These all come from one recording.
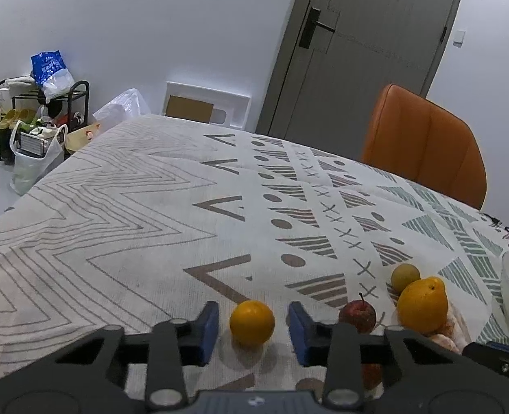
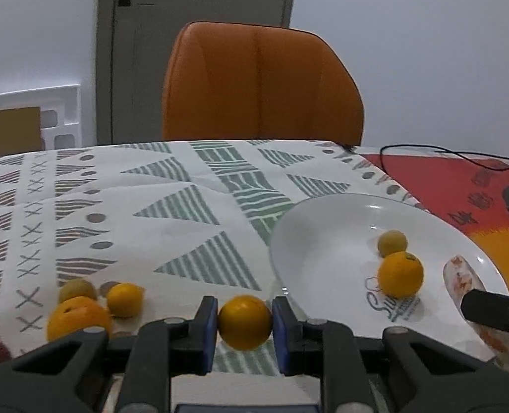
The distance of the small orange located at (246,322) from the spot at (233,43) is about 28.3 inches.
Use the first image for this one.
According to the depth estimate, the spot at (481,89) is 42.3 inches from the camera.
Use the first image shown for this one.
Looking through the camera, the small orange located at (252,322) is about 5.8 inches away.
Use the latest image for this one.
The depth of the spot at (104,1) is 51.1 inches.
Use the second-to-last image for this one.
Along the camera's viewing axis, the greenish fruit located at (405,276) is 8.6 inches out.
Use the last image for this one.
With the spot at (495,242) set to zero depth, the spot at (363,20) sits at 30.9 inches.
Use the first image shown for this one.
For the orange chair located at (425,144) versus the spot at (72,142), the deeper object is the spot at (72,142).
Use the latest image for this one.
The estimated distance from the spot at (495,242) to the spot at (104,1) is 62.8 inches.
